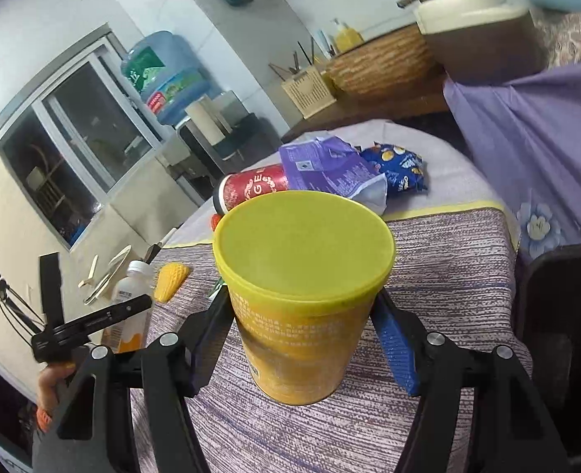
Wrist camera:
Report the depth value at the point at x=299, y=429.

about 15.7 cm

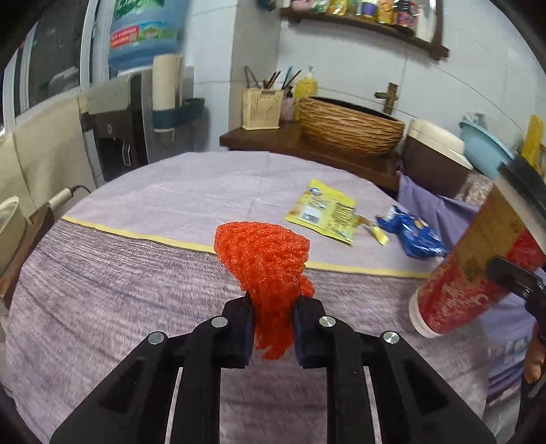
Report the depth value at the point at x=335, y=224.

about 30.6 cm

